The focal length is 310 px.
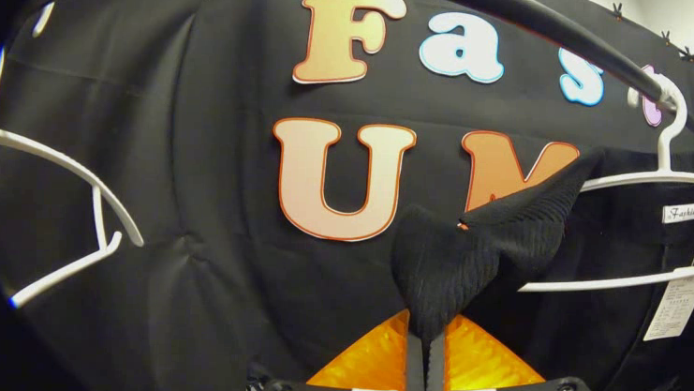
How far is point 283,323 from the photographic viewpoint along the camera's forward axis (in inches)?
33.42

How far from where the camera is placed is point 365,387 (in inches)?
3.20

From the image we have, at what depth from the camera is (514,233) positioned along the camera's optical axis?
13.8 cm

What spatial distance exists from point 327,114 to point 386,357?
72.1cm

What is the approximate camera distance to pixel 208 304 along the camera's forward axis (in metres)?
0.776

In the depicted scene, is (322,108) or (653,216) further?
(322,108)

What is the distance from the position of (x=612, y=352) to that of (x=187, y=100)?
1.032m

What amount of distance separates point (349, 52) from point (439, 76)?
0.840 feet

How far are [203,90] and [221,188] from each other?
31.8cm

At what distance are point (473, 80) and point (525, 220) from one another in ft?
2.360

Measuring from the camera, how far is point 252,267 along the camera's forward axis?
82.1cm

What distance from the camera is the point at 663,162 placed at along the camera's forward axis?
0.421 feet

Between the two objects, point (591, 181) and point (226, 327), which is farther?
point (226, 327)

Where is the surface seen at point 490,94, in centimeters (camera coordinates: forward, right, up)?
(70.4, 38.1, 31.5)

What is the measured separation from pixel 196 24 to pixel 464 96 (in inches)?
34.09

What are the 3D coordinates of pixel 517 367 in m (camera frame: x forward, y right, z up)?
(0.079, 0.055, -0.073)

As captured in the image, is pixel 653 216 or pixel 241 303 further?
pixel 241 303

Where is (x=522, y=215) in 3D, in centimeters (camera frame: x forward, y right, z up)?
(14.4, 9.5, -1.4)

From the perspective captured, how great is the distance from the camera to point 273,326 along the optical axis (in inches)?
33.66

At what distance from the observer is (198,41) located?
2.389ft

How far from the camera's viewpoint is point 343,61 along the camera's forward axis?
72.8 cm
